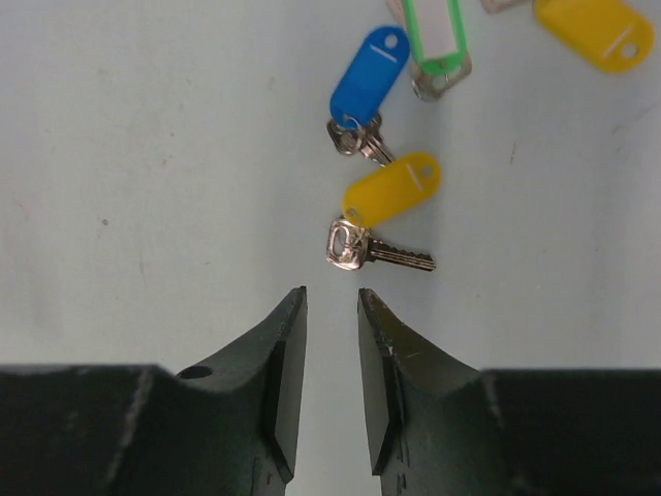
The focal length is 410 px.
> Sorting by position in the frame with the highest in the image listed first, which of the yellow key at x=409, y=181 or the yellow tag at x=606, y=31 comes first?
the yellow tag
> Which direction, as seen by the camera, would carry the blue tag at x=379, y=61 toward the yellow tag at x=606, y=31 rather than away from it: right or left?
right
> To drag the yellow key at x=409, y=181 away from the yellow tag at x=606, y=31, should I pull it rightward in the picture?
no
